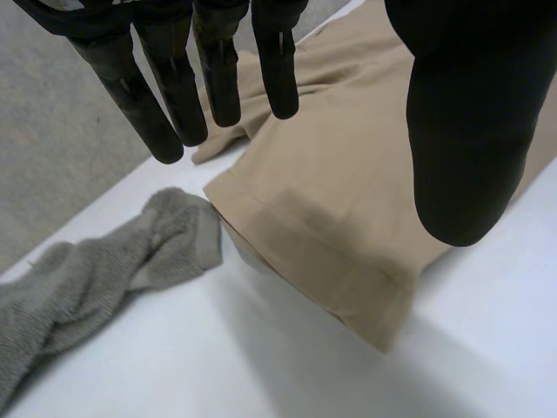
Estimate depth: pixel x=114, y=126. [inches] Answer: 23.1 in
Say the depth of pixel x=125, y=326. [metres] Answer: 0.281 m
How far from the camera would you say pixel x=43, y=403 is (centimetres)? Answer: 25.9 cm
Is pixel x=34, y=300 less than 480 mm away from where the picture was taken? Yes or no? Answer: yes
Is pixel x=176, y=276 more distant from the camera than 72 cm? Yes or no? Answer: no
